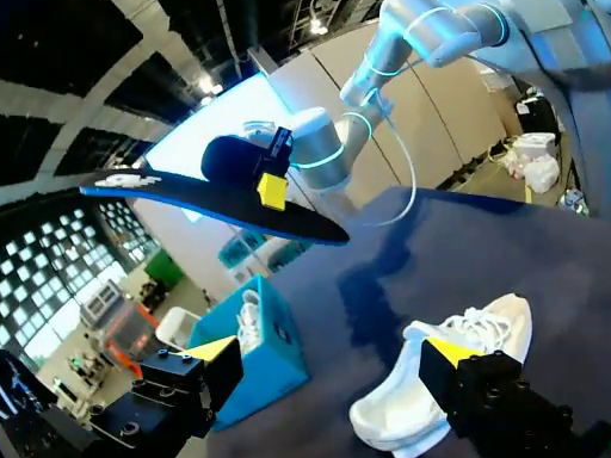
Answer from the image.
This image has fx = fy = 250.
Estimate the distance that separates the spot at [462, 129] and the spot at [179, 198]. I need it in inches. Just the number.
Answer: 111.9
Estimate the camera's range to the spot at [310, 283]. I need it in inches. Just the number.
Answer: 32.0
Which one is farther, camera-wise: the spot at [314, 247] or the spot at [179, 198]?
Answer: spot at [314, 247]
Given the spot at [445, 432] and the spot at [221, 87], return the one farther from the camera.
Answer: spot at [221, 87]
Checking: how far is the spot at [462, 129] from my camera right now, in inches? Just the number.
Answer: 85.1
